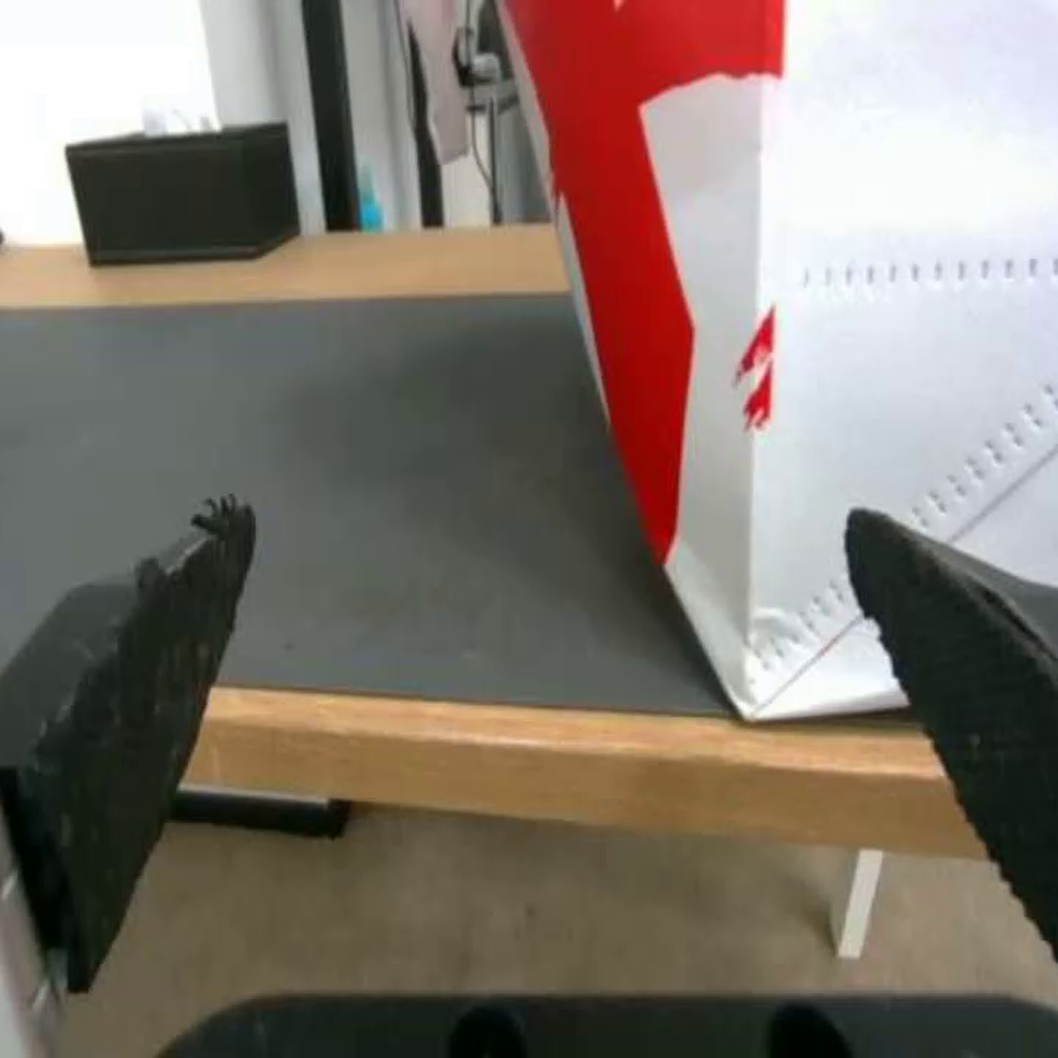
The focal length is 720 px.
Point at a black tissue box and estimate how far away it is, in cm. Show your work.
Pixel: (193, 196)
Endpoints: (77, 204), (294, 187)
Span in pixels = √((294 − 77)² + (204 − 187)²) = 218 px
True span ≈ 22.9 cm
Distance = focal length × true span ÷ span in pixels = 720 × 22.9 ÷ 218 = 75.6 cm
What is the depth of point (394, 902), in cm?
112.9
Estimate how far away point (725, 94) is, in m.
0.204
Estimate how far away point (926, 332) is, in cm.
21.2
